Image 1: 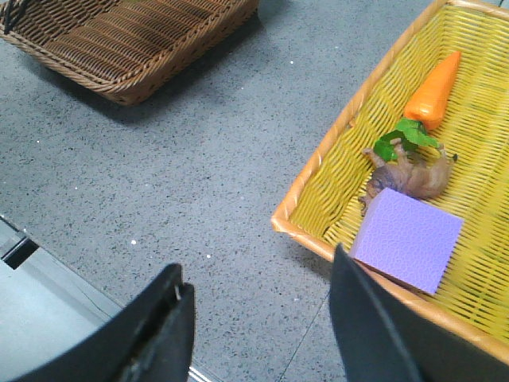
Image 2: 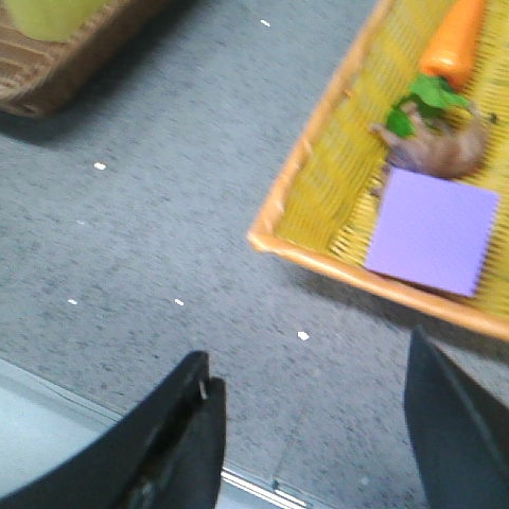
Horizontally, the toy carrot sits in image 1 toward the right.
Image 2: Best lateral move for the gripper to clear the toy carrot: left.
